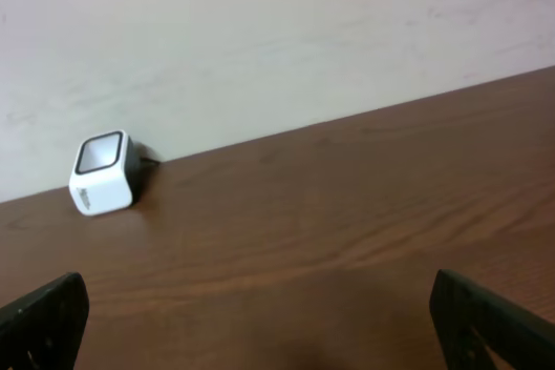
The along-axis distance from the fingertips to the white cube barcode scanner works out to 36.2 cm.
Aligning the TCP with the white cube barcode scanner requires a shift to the left.
